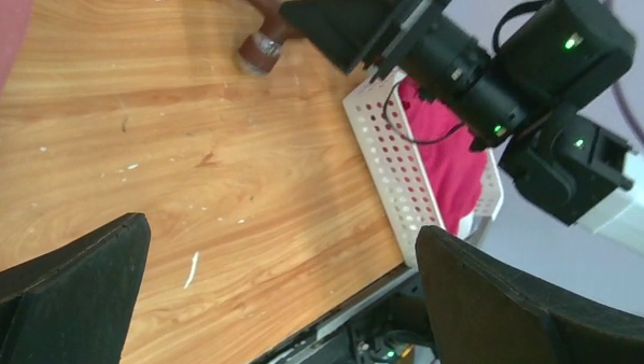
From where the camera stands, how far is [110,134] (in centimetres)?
35.3

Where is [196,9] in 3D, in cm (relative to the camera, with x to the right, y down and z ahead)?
(-11.8, -16.1, 42.4)

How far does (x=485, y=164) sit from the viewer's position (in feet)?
2.347

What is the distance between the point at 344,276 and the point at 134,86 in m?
0.335

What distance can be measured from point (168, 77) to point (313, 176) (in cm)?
20.9

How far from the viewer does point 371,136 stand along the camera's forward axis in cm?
58.7

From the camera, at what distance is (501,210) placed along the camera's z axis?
2.773 feet

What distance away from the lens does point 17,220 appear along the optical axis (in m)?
0.300

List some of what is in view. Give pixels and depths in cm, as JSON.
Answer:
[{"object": "tap", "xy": [260, 53], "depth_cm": 43.4}]

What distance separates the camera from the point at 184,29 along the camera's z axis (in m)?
0.412

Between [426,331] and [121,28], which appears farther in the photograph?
[426,331]

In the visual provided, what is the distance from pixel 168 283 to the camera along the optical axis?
1.273 ft

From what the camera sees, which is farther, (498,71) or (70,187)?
(498,71)

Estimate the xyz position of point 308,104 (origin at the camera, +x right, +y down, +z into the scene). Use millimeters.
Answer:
(-17, -91, 541)

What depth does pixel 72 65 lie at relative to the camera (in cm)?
33.2

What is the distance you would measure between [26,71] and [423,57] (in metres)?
0.293

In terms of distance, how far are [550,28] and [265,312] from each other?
350mm

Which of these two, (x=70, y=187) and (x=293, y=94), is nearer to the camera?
(x=70, y=187)
